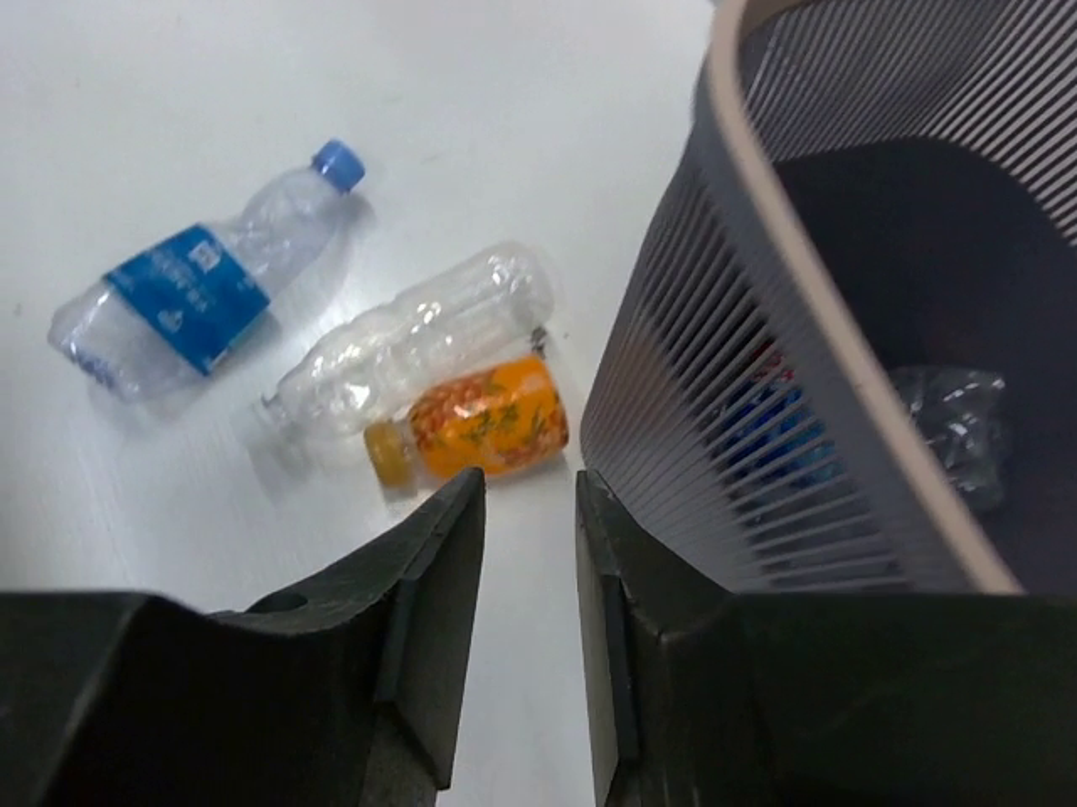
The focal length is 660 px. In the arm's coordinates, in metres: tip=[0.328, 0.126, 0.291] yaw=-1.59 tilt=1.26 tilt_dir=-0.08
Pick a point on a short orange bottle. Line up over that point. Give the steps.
Short orange bottle: pixel (495, 419)
Where the gripper would land: (467, 595)
Error right in the image ≈ 0.008 m
Error up in the image ≈ 0.094 m
Image right, in the arm's axes = (cos(yaw), sin(yaw)) = (cos(-1.59), sin(-1.59)) = (-0.019, -1.000)
Image up, in the arm's axes = (-sin(yaw), cos(yaw)) = (1.000, -0.019)
Move = error right * image right + error up * image up = 0.008 * (-0.019, -1.000) + 0.094 * (1.000, -0.019) = (0.094, -0.010) m
New position = tip + move = (0.328, 0.126) + (0.094, -0.010) = (0.422, 0.116) m
Distance to move = sqrt(0.094^2 + (-0.010)^2) = 0.095 m
Already lined up (within 0.02 m)? 0.095 >= 0.02, so no
